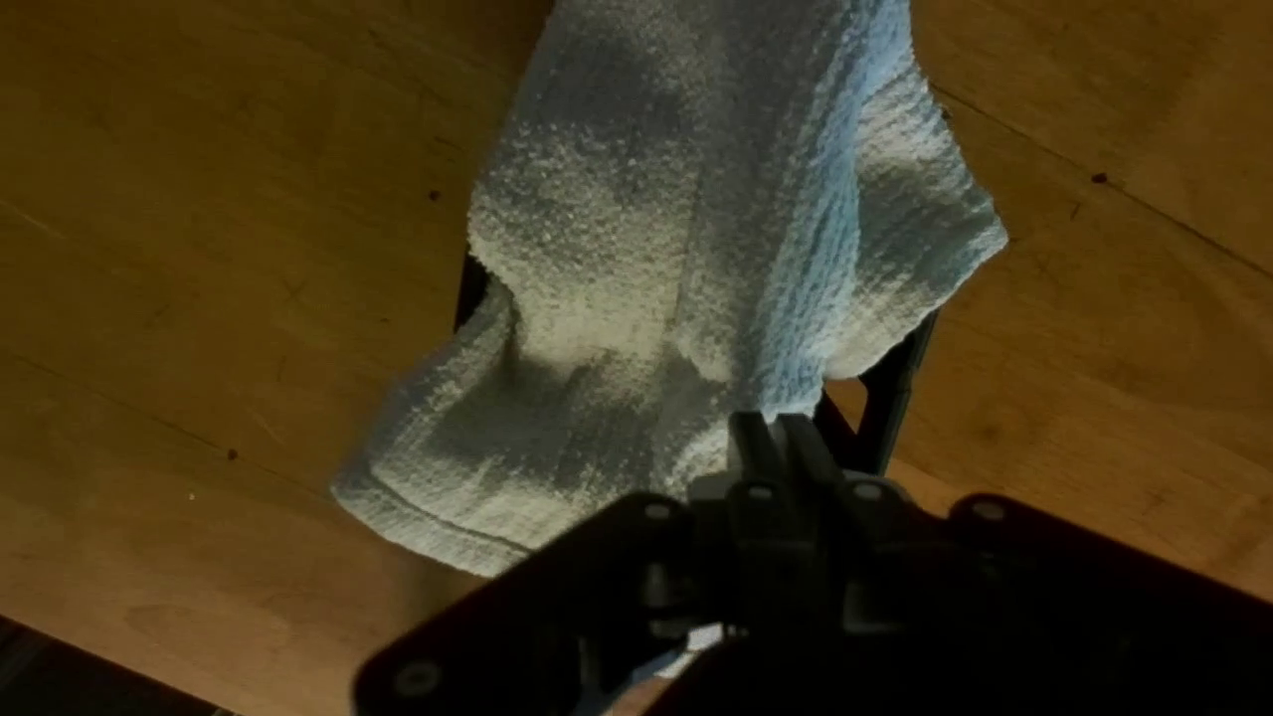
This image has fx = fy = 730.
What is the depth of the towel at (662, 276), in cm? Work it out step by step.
Real span ≈ 11.5 cm
Edges: (474, 190), (863, 369)
Apparent span = √((863 - 474)² + (369 - 190)²) = 428 px
Depth = focal length × real span / apparent span = 730 × 11.5 / 428 = 19.6 cm
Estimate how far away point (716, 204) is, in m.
0.183
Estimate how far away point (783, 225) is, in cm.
17.7
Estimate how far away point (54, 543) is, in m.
0.390
